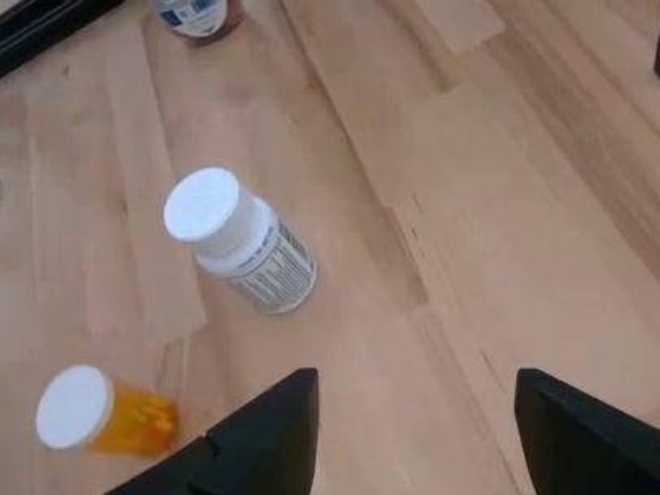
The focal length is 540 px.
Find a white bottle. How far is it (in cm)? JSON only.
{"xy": [219, 219], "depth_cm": 26.1}
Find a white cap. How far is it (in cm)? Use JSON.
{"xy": [74, 409], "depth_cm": 27.8}
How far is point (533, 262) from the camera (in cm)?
30.2
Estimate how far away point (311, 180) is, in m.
0.376
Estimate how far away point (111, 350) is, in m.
0.374
